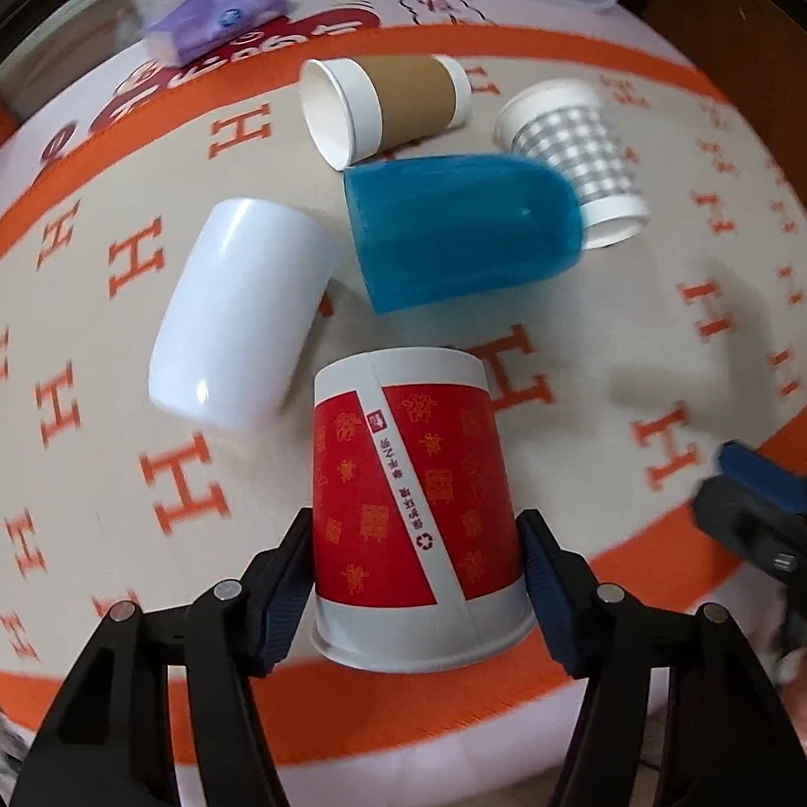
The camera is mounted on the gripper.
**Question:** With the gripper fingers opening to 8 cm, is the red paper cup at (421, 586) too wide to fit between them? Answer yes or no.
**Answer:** No.

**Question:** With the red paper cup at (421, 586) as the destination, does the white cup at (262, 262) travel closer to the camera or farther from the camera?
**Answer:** closer

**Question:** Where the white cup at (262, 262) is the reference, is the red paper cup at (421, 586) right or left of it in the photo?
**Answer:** right

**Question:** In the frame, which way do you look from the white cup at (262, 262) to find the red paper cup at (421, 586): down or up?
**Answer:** down

